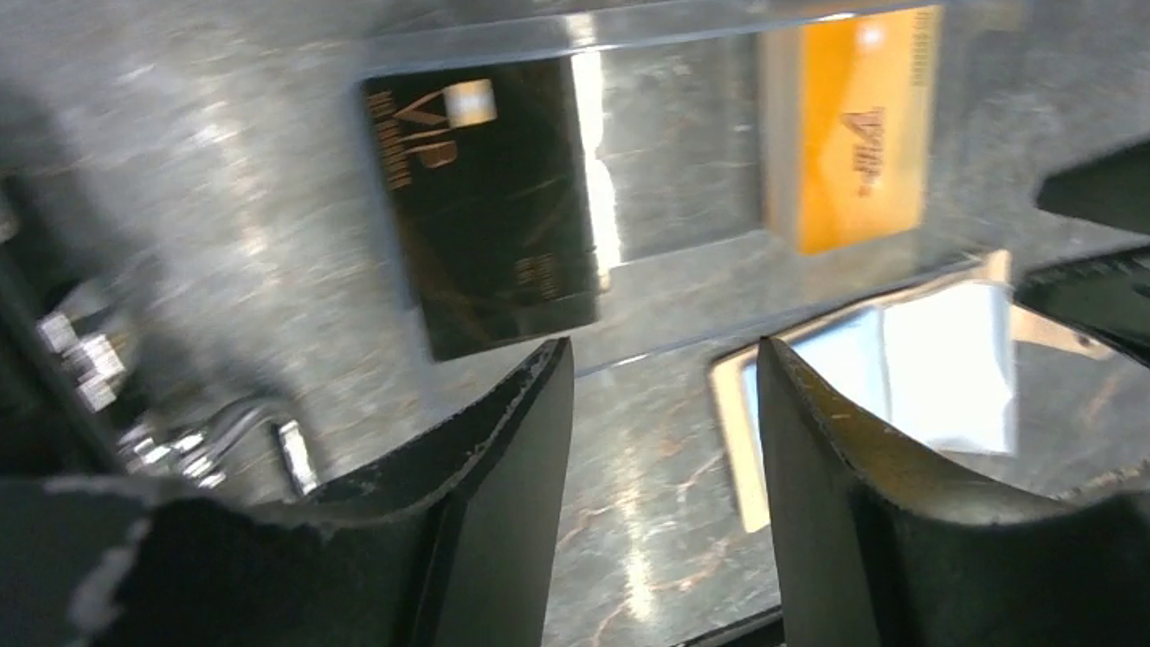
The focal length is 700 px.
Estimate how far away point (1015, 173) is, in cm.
32.6
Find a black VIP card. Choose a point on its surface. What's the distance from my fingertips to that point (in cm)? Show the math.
Where the fingertips would meet: at (664, 352), depth ≈ 14.9 cm
Black VIP card: at (475, 126), depth ≈ 18.5 cm
Ahead = object depth - fingertip depth = 18.5 - 14.9 = 3.6 cm
Right of the fingertips ≈ -5.1 cm
Down from the fingertips ≈ -5.5 cm
Total distance = √(ahead² + right² + down²) = √(3.6² + (-5.1)² + (-5.5)²) = 8.3 cm
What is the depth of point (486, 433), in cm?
9.2
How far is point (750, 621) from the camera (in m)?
0.390
